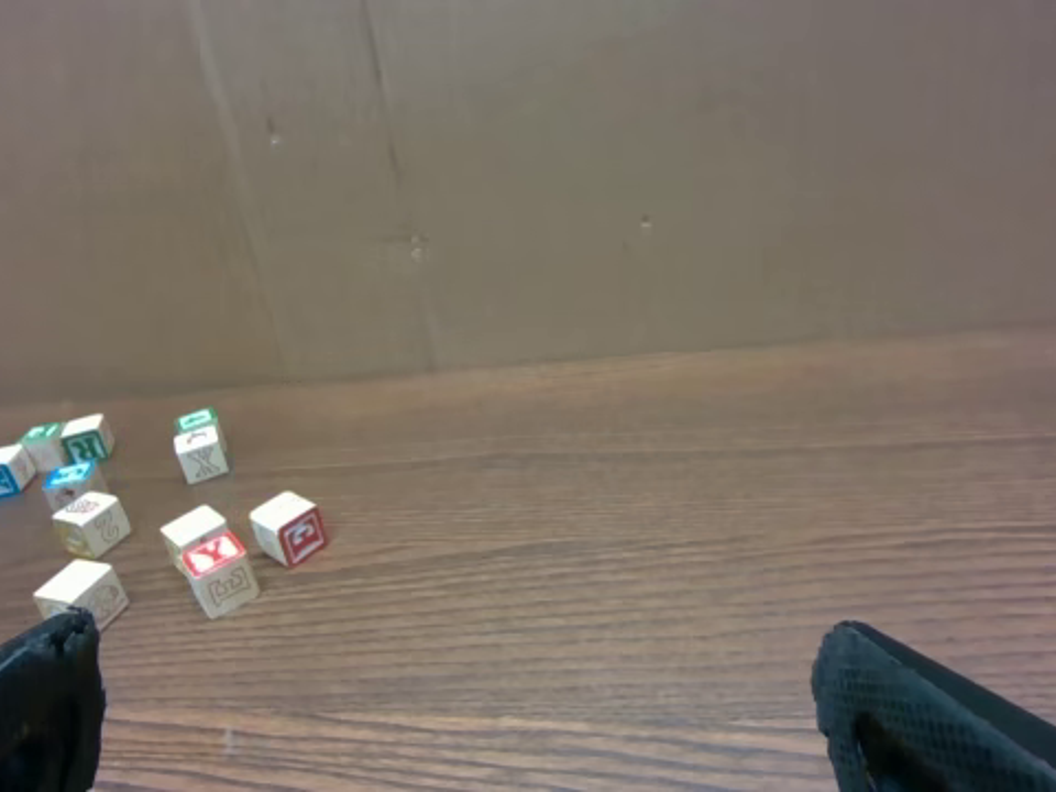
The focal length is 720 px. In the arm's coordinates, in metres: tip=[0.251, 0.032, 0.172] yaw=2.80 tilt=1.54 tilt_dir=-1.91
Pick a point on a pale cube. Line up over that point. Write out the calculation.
Pale cube: pixel (289, 526)
Where the gripper would land: below the picture
Error right in the picture ≈ -0.135 m
Error up in the picture ≈ 0.265 m
Picture right, in the arm's axes = (cos(yaw), sin(yaw)) = (cos(2.80), sin(2.80)) = (-0.942, 0.335)
Picture up, in the arm's axes = (-sin(yaw), cos(yaw)) = (-0.335, -0.942)
Move = error right × picture right + error up × picture up = -0.135 × (-0.942, 0.335) + 0.265 × (-0.335, -0.942) = (0.038, -0.295) m
New position = tip + move = (0.251, 0.032) + (0.038, -0.295) = (0.289, -0.263) m
Length of the move = √(0.038² + (-0.295)²) = 0.297 m
Lined up to begin with (within 0.02 m)? 0.297 ≥ 0.02, so no
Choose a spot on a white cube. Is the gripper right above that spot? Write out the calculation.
White cube: pixel (82, 586)
Where the gripper would land: below the picture
Error right in the picture ≈ -0.241 m
Error up in the picture ≈ 0.227 m
Picture right, in the arm's axes = (cos(yaw), sin(yaw)) = (cos(2.80), sin(2.80)) = (-0.942, 0.335)
Picture up, in the arm's axes = (-sin(yaw), cos(yaw)) = (-0.335, -0.942)
Move = error right × picture right + error up × picture up = -0.241 × (-0.942, 0.335) + 0.227 × (-0.335, -0.942) = (0.151, -0.295) m
New position = tip + move = (0.251, 0.032) + (0.151, -0.295) = (0.402, -0.263) m
Length of the move = √(0.151² + (-0.295)²) = 0.331 m
Lined up (within 0.02 m)? 0.331 ≥ 0.02, so no
